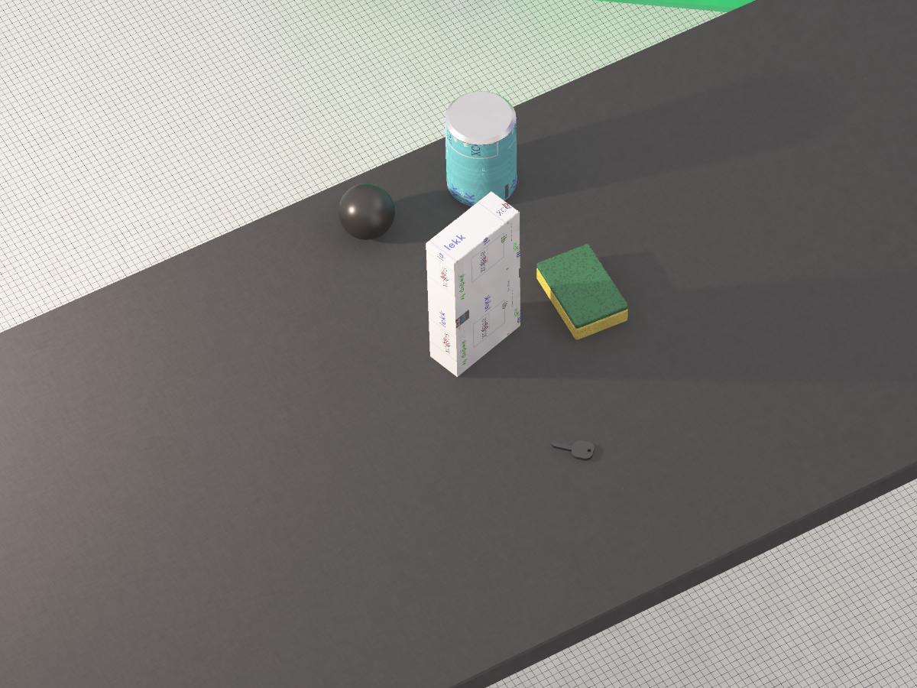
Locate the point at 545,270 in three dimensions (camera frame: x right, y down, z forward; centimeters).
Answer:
(9.0, -7.5, 439.9)

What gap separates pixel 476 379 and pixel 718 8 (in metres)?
1.410

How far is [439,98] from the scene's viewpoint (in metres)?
5.550

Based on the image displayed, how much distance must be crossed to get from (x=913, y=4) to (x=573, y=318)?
1.939ft

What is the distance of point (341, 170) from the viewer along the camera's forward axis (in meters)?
5.478

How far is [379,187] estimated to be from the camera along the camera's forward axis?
443.7cm

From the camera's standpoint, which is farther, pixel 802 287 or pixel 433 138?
pixel 433 138

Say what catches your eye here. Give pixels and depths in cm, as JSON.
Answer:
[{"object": "key", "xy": [578, 449], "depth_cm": 428.5}, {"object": "box", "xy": [474, 283], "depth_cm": 425.9}]

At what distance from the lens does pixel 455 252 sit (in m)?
4.211

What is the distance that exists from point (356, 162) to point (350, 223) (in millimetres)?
1065

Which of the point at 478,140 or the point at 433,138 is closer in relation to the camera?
the point at 478,140

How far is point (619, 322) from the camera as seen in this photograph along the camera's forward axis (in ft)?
14.380

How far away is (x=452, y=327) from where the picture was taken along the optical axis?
4.289m

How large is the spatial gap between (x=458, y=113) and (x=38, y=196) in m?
1.170

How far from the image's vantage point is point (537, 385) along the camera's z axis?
434.0cm

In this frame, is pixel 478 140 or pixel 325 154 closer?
pixel 478 140

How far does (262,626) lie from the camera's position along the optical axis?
416.4 cm

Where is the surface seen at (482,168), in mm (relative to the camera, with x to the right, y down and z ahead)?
(25, -183, 4430)
